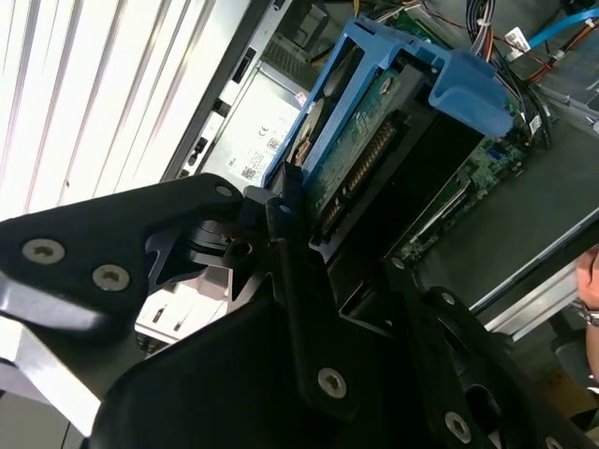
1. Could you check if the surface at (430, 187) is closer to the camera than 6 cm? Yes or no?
no
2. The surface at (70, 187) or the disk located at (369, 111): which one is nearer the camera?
disk located at (369, 111)
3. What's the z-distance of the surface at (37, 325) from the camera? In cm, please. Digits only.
6.3
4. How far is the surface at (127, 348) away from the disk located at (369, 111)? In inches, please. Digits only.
3.8
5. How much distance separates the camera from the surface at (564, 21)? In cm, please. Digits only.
33.3
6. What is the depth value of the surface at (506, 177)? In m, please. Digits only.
0.469
